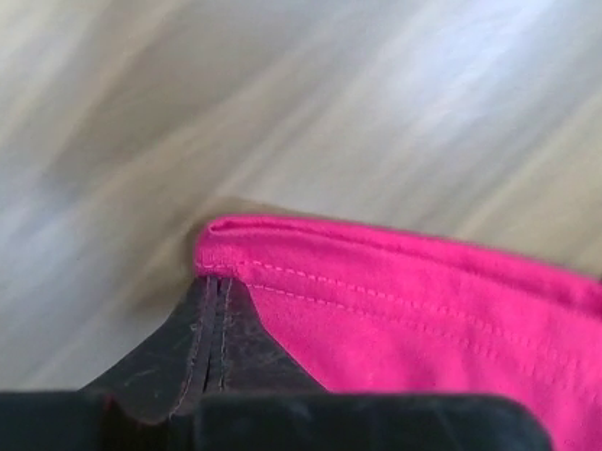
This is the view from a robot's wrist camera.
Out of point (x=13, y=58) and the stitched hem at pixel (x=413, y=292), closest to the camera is point (x=13, y=58).
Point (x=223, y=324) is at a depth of 10.7 centimeters.
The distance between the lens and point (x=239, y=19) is 13.3 centimeters.
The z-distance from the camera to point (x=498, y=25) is 14.9 centimeters.
